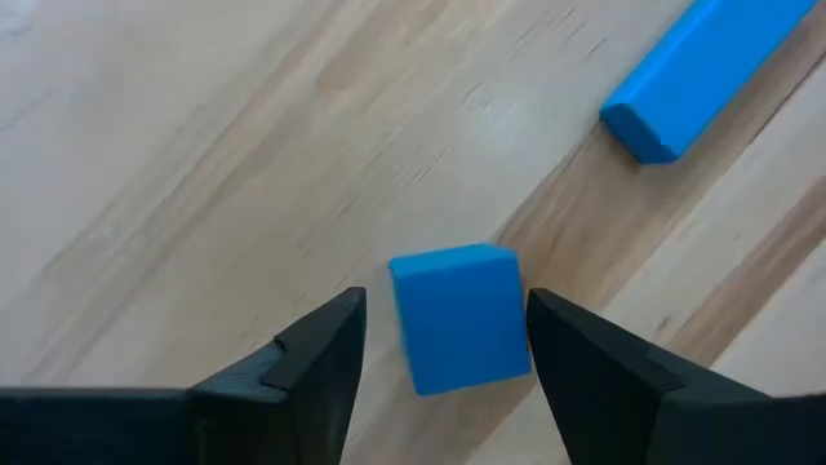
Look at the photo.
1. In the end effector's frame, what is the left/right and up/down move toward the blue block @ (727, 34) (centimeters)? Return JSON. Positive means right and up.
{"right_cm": 7.7, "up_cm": 6.9}
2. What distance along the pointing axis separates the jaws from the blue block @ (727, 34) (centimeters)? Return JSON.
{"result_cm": 3.2}
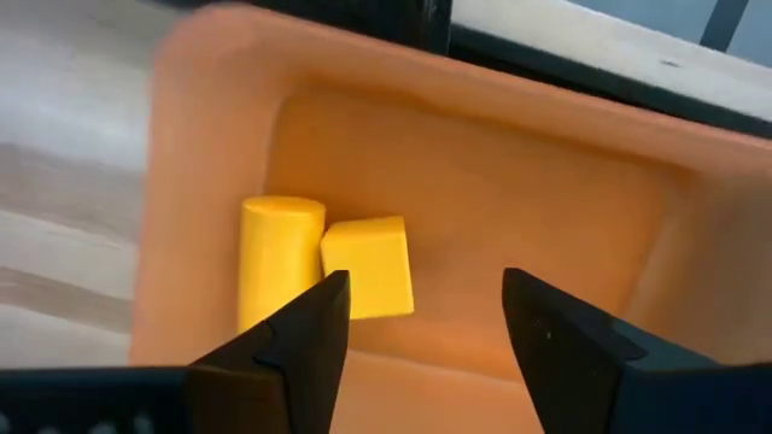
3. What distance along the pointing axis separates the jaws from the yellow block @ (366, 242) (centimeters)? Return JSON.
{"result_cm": 3.2}
